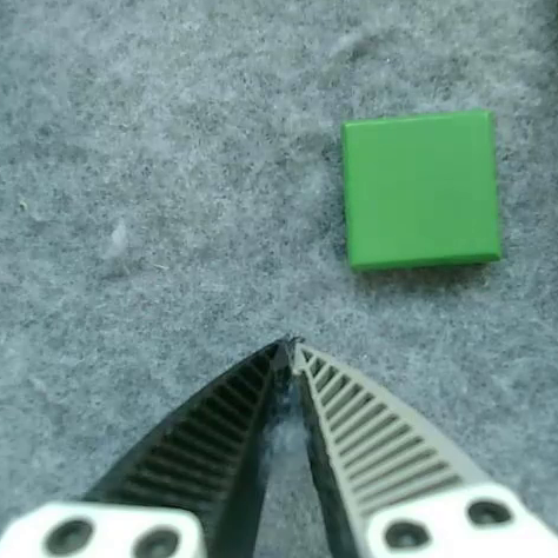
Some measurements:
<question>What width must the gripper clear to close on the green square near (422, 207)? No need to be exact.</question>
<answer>around 3 cm</answer>
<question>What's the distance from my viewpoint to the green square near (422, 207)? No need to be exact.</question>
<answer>around 12 cm</answer>
